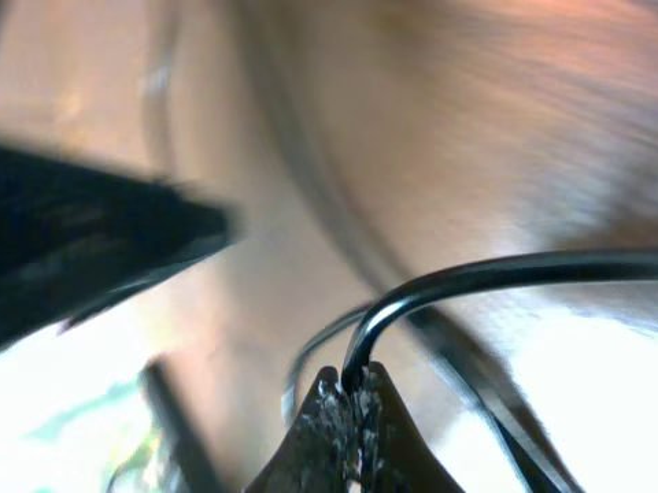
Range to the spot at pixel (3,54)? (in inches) 21.7 inches, roughly.
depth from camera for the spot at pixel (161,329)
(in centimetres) The camera is 44.1 centimetres from the spot at pixel (161,329).
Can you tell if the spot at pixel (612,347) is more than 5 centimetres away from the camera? Yes
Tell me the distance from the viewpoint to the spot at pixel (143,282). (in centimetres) The camera is 11.1 centimetres from the spot at pixel (143,282).
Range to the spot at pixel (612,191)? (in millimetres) Estimated at 87 millimetres.
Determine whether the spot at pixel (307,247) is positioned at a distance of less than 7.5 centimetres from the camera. No
